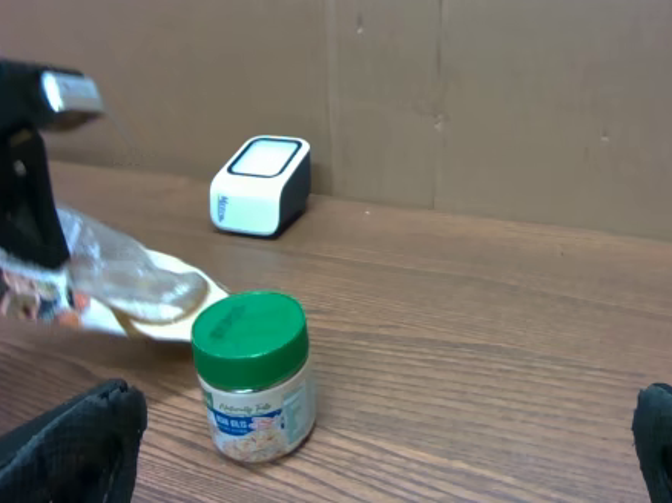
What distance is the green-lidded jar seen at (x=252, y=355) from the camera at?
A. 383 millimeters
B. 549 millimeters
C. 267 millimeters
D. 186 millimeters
C
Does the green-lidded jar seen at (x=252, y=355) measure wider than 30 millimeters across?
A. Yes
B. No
A
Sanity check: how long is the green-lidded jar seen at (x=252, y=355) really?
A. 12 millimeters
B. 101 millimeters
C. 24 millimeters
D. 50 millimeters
B
